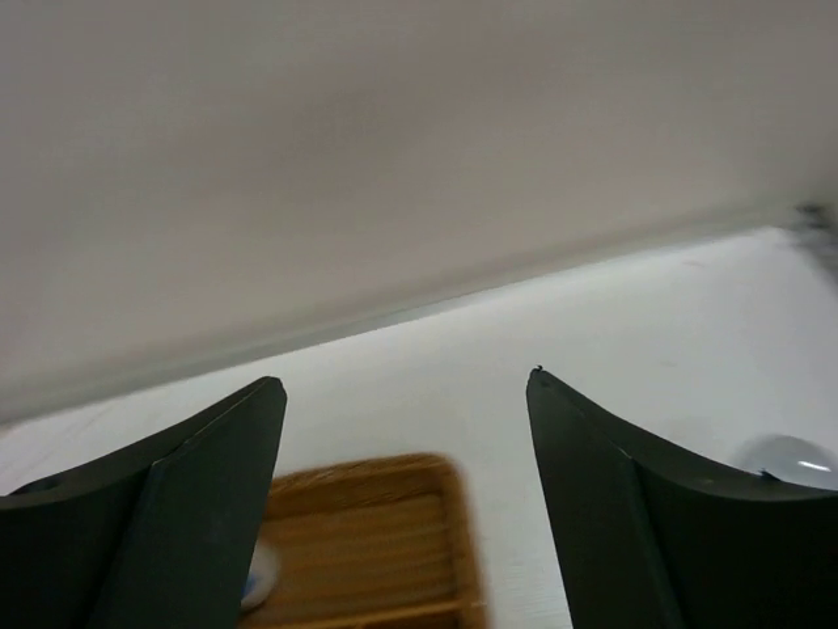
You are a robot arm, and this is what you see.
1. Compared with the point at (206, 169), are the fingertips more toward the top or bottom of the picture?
bottom
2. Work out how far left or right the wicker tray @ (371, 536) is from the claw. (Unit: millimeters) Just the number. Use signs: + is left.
42
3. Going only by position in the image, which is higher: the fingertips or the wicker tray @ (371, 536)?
the fingertips
